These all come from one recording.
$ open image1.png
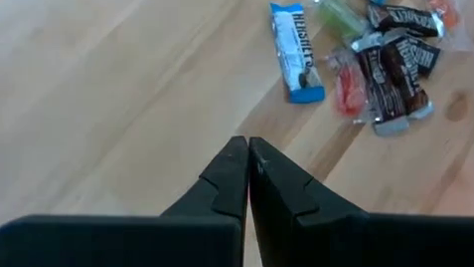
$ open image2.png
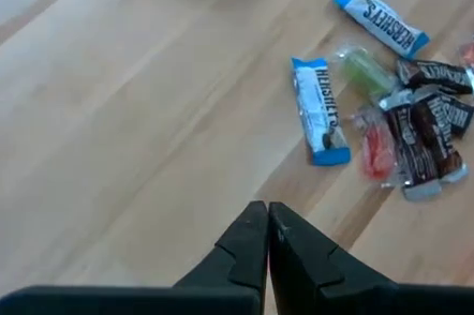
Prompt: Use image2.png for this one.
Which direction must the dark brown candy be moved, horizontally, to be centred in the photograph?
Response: left

